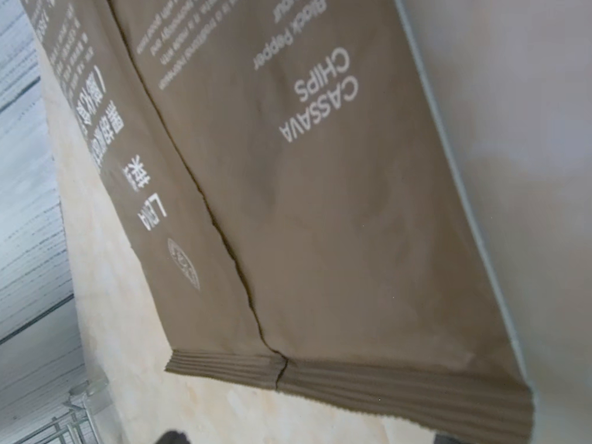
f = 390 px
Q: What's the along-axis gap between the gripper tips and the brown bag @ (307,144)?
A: 0.038 m
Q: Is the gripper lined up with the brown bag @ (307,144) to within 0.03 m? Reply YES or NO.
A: NO
